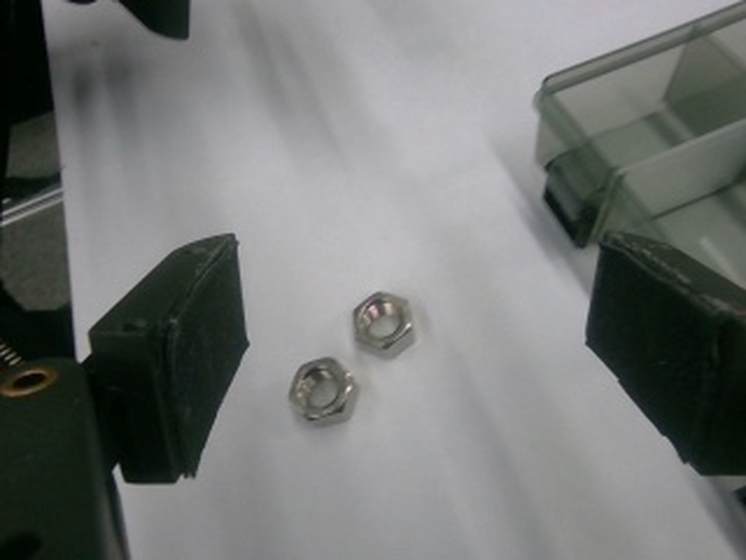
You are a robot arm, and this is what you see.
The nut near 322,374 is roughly 0.023 m across.
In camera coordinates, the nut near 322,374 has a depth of 0.184 m.
